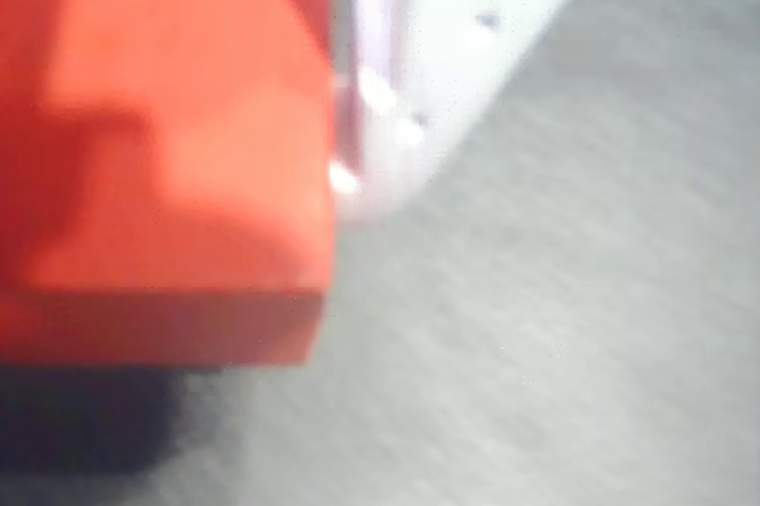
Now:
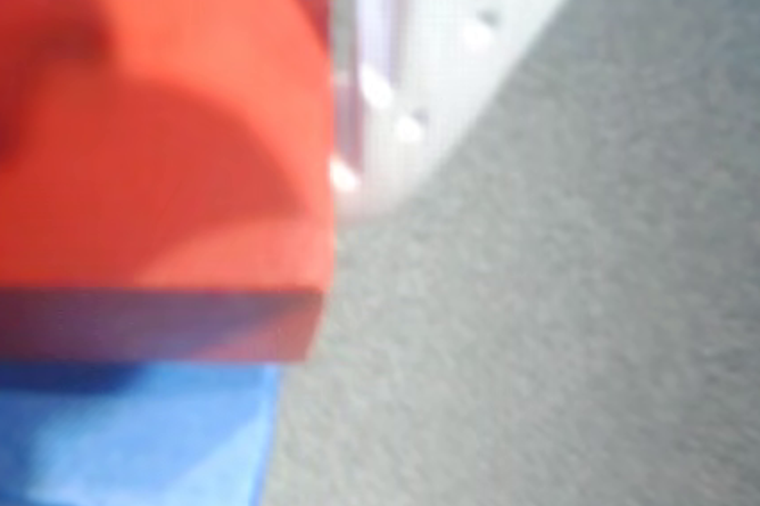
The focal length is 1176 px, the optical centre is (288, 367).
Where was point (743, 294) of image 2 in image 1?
out of view
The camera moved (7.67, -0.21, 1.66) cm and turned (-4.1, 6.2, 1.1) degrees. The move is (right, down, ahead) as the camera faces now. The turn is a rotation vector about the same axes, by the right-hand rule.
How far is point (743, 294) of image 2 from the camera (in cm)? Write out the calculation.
In image 1: out of view, so can't triangulate
Depth ≈ 9.6 cm
